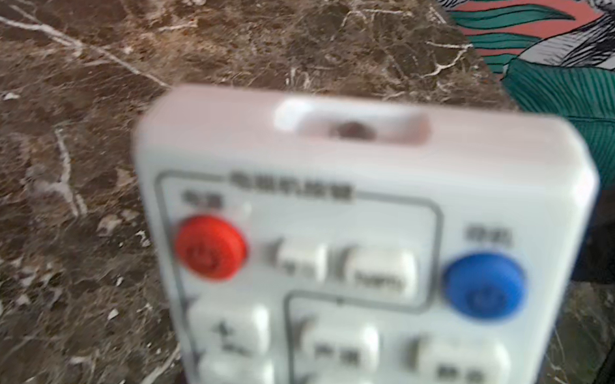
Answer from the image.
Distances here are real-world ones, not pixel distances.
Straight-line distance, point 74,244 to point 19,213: 1.6 inches.
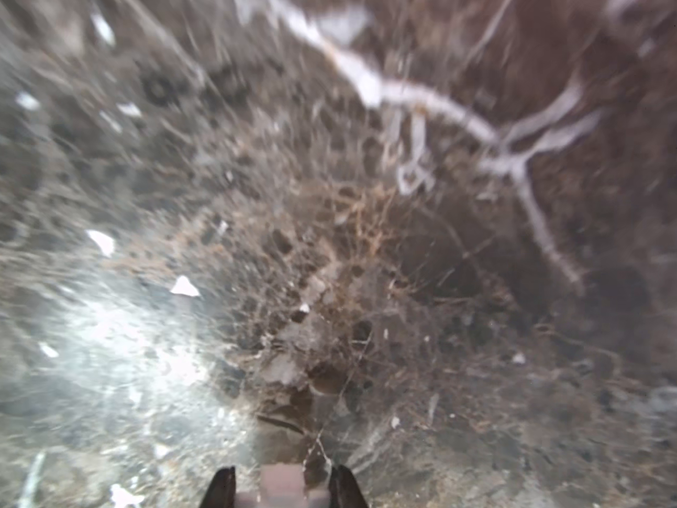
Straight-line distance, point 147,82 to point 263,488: 4.2 inches.
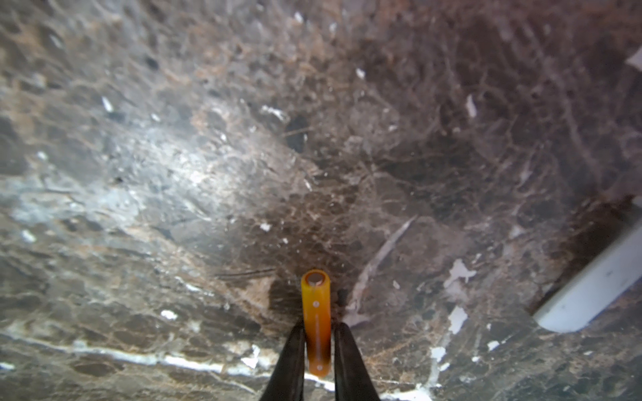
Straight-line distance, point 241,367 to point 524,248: 5.0 inches.
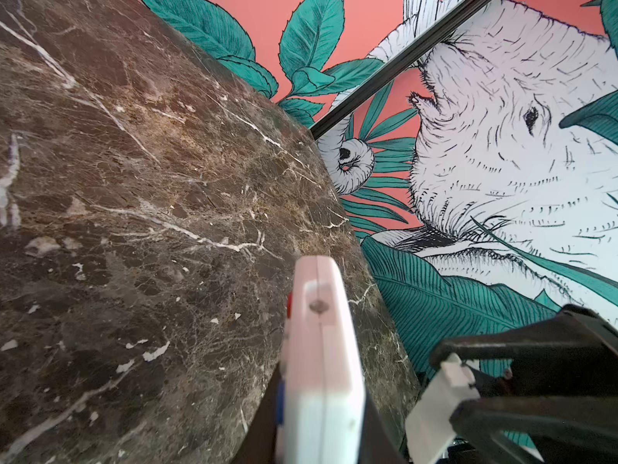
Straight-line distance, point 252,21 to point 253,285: 19.3 inches.
